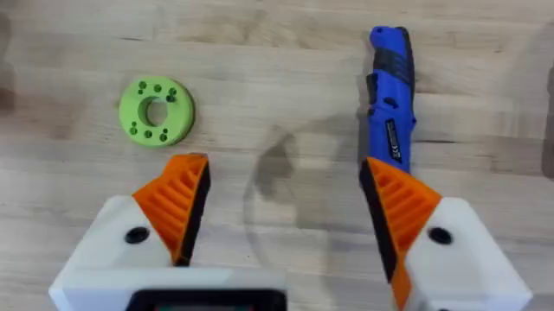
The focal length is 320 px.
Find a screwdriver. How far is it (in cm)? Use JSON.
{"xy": [391, 96], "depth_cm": 35.4}
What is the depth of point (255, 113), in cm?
40.1
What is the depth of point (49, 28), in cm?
41.4
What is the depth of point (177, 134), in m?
0.39
